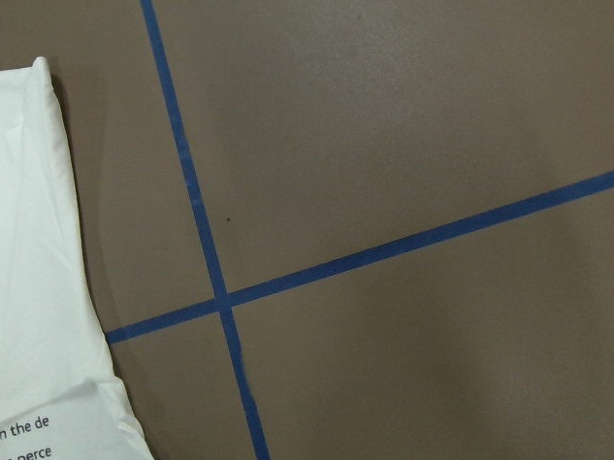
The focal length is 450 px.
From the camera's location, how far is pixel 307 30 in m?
0.33

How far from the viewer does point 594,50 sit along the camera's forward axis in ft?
0.94

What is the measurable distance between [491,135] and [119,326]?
303 millimetres

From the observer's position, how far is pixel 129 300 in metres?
0.35

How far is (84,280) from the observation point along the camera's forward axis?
351 mm

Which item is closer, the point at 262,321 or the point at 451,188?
the point at 451,188

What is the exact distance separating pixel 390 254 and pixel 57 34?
0.34 metres

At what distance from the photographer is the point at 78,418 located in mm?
341

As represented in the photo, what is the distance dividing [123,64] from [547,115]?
0.32 metres

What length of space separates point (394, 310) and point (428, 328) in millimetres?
25

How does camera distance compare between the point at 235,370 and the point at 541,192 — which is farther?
the point at 235,370

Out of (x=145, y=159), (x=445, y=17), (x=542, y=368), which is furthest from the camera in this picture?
(x=145, y=159)

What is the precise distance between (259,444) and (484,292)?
18.6 cm

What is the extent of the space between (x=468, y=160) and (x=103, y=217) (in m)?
0.28

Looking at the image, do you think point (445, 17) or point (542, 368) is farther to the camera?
point (445, 17)

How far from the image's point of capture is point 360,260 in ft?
1.01

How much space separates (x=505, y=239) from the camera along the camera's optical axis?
0.29 meters

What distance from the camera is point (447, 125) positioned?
303 millimetres

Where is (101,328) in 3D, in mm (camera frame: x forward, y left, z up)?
(347, 159, -76)

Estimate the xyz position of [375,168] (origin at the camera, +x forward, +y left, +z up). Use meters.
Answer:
(0.312, -0.048, 0.043)

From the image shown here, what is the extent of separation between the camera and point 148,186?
0.35 metres

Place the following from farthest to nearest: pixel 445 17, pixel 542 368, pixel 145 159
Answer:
pixel 145 159 → pixel 445 17 → pixel 542 368

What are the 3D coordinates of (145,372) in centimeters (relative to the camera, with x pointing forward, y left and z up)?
(33.8, 12.1, -10.7)
